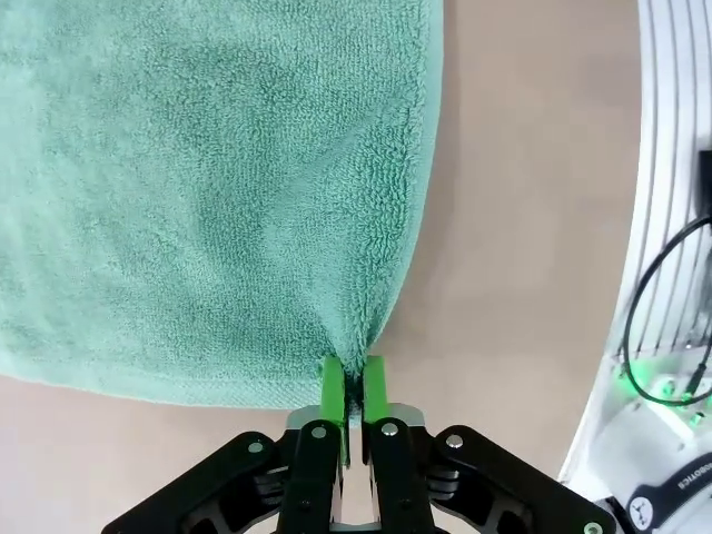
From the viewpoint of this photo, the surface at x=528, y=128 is 14.5 cm away.
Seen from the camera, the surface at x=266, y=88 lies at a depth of 12.8 cm.
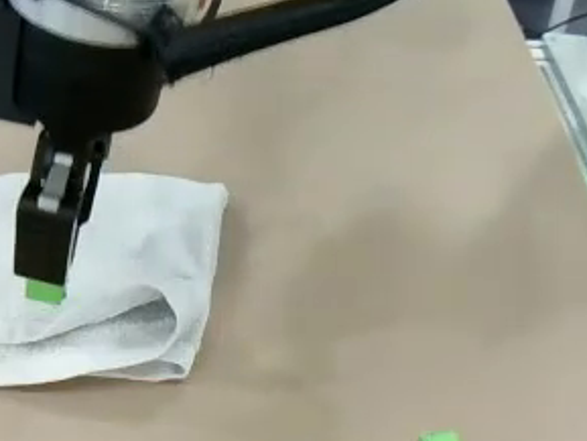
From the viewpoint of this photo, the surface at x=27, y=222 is 32.8 cm away.
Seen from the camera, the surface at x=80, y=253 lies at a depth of 52.8 cm.
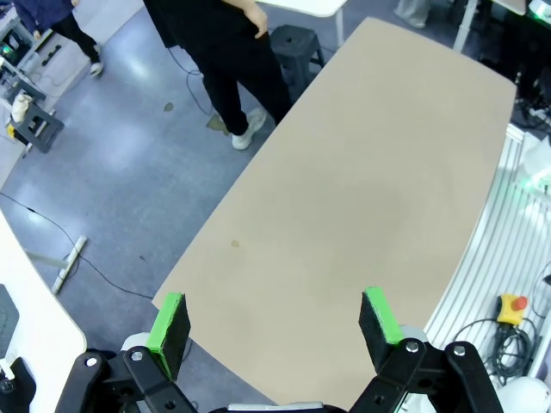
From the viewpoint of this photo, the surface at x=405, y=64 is 86.6 cm away.
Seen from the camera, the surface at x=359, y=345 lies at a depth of 64.4 cm.
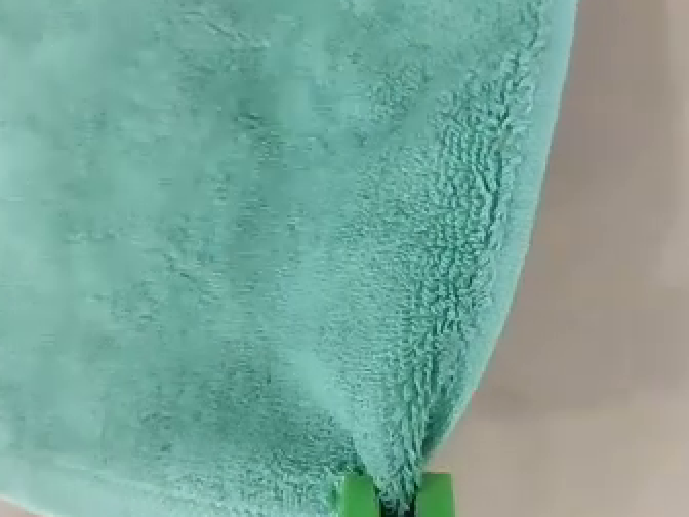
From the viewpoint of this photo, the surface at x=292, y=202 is 18.5 cm away.
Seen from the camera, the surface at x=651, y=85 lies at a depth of 19.0 cm.
